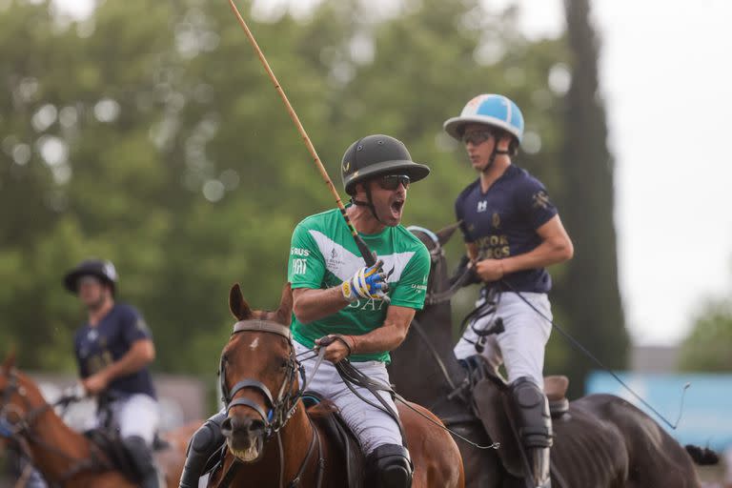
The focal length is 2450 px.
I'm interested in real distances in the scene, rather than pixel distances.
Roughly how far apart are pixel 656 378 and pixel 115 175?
51.6ft

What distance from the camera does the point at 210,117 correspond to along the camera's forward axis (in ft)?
211

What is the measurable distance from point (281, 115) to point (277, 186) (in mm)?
3741

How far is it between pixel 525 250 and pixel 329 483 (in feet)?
17.2

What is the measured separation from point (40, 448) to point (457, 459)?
8.83 meters

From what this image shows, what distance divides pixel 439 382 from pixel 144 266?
42328mm

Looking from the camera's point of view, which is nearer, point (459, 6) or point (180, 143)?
point (180, 143)

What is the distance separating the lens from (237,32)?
62.7m

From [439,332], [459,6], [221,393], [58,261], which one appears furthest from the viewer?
[459,6]

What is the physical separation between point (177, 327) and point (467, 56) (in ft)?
62.0

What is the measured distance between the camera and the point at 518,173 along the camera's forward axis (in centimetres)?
1672

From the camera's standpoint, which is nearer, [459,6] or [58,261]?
[58,261]

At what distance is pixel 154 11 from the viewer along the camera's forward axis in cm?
6012

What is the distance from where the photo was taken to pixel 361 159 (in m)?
12.4

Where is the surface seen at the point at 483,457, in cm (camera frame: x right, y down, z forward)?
(73, 133, 1526)

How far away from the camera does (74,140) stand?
193 feet

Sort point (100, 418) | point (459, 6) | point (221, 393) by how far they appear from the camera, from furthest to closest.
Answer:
point (459, 6) > point (100, 418) > point (221, 393)

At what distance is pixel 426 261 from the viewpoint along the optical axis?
12.7m

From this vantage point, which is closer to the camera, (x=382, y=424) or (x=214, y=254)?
(x=382, y=424)

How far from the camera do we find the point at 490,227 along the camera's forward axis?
1667 centimetres

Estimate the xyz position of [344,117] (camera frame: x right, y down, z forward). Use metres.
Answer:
(-0.64, -3.80, 73.69)

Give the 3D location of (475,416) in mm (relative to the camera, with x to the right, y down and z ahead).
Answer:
(694, 1094, 15594)

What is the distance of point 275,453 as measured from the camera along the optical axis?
1096cm
